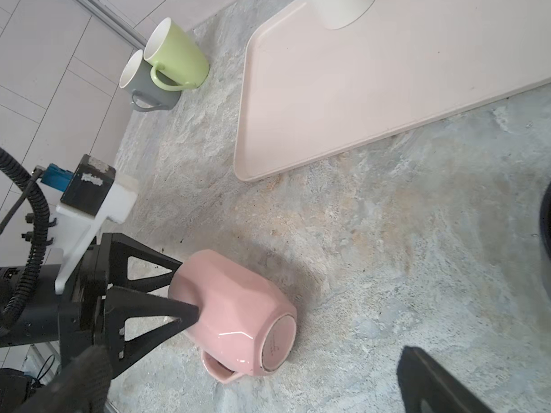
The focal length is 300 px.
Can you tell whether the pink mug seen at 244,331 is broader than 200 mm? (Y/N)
N

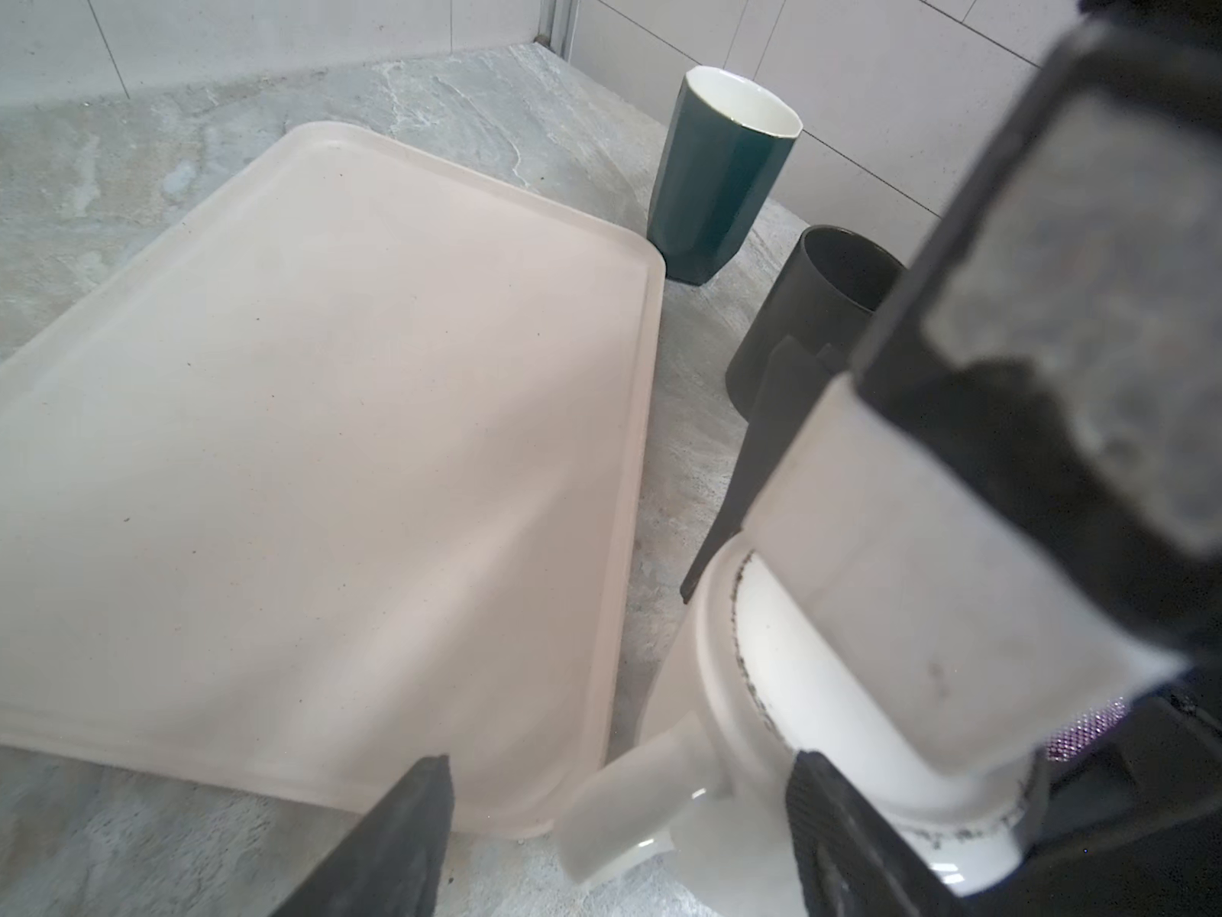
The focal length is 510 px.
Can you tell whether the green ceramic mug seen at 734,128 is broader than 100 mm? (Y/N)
N

